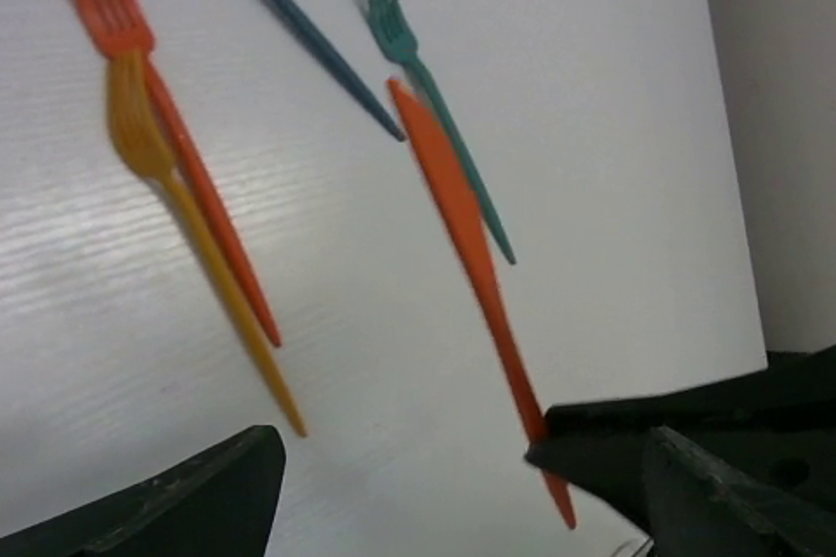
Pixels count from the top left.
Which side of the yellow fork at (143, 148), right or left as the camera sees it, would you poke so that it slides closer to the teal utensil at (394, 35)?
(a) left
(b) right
a
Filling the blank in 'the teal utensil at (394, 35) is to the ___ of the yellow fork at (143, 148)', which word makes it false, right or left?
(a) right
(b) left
b
